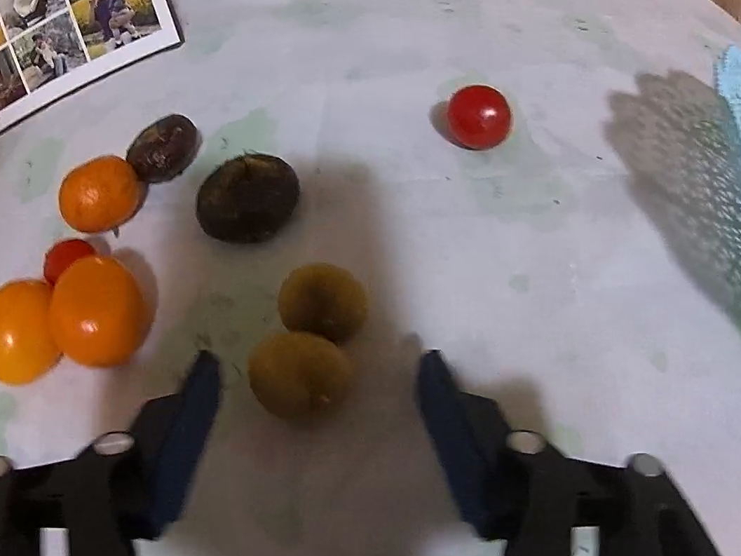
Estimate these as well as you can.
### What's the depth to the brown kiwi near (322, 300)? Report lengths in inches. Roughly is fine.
Roughly 5 inches.

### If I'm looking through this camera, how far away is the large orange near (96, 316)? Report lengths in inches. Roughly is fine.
Roughly 5 inches.

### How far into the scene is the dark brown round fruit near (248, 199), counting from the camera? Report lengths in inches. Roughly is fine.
Roughly 6 inches.

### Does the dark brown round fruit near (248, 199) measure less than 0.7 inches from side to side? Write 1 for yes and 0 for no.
0

